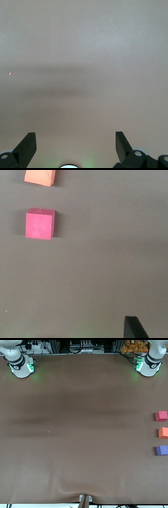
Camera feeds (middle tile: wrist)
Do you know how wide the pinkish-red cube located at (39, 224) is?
2.6 in
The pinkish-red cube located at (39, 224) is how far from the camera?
22.7 in
